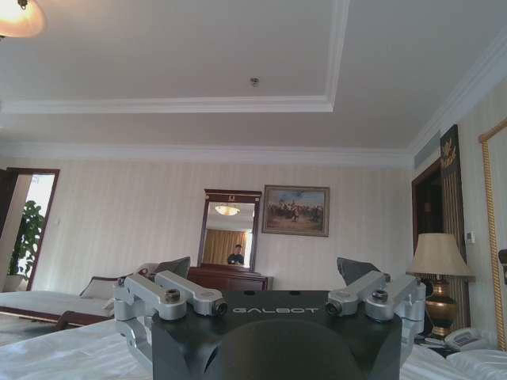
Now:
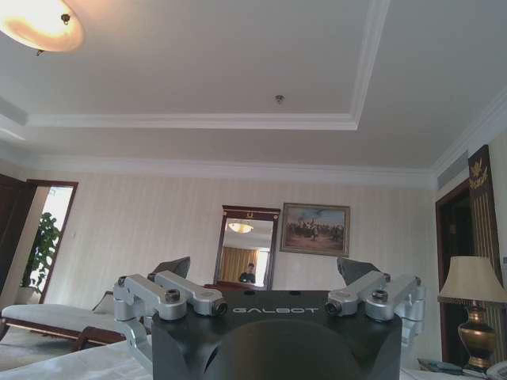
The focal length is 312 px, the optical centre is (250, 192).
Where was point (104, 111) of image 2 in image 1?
[80, 97]
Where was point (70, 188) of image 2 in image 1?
[52, 176]
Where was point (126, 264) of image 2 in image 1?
[111, 250]
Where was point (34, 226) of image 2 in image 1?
[18, 214]
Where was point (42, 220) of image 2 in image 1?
[26, 208]
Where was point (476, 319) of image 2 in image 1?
[440, 292]
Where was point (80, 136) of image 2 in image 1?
[58, 123]
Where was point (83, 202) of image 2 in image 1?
[66, 189]
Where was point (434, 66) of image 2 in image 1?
[402, 47]
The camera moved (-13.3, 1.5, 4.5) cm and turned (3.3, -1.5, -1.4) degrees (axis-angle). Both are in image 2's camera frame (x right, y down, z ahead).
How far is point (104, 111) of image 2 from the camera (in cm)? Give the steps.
Match in image 1: (80, 97)
Lens distortion: small
With the camera's turn undone = (80, 97) rotated by (-3.3, 1.5, 1.4) degrees = (95, 114)
Shift in x = 95 - 104 = -9 px, too small to triangulate
Depth ≈ 349.3 cm
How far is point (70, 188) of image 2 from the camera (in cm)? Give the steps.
Match in image 1: (52, 176)
Lens distortion: small
With the camera's turn undone = (52, 176) rotated by (-3.3, 1.5, 1.4) degrees = (64, 189)
Shift in x = 64 - 70 = -6 px, too small to triangulate
Depth ≈ 470.3 cm
